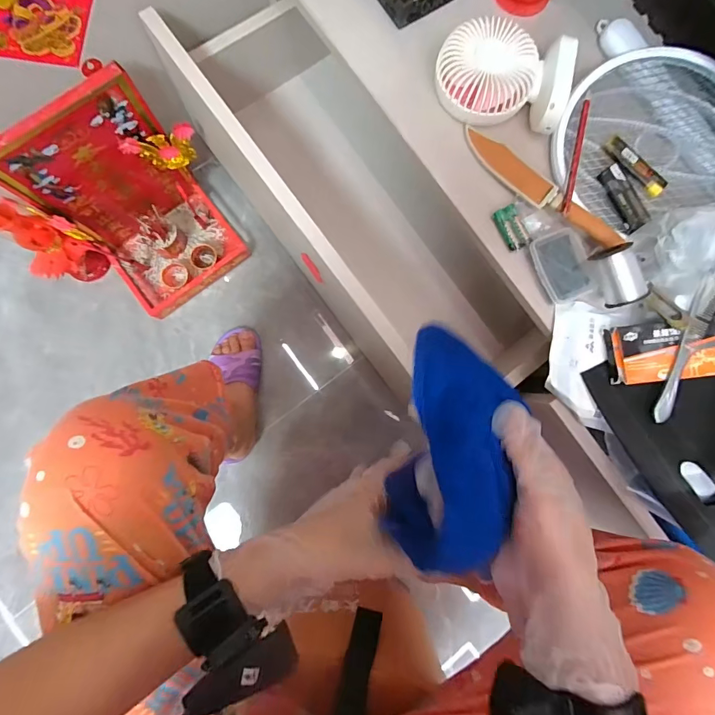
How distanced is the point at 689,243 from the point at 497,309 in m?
0.303

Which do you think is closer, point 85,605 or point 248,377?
point 85,605

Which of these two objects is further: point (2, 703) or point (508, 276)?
point (508, 276)

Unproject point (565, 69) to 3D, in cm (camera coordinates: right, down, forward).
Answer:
(21.6, -30.0, 41.3)

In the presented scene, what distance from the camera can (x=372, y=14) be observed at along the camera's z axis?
0.487 m

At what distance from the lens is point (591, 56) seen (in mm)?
472

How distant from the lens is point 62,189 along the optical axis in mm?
584

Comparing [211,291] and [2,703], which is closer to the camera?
[2,703]

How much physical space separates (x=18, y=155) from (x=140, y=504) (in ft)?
1.503

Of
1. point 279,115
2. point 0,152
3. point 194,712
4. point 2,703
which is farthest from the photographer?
point 279,115

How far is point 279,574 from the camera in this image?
0.954ft

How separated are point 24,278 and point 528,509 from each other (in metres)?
0.905

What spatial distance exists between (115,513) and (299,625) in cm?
34.0

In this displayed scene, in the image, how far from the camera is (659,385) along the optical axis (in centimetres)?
43.2

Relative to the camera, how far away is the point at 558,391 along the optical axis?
46.0 cm

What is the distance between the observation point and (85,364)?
2.497 feet

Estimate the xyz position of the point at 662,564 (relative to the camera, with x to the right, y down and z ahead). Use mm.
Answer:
(270, 181, 374)

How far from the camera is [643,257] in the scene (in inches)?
17.56

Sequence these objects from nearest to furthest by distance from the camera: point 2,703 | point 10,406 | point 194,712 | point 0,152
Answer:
point 2,703, point 194,712, point 0,152, point 10,406

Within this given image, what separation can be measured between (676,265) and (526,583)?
0.361 m

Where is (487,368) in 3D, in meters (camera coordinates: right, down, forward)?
(0.086, 0.006, 0.273)

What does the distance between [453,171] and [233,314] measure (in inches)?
19.10

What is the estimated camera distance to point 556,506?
0.787 feet
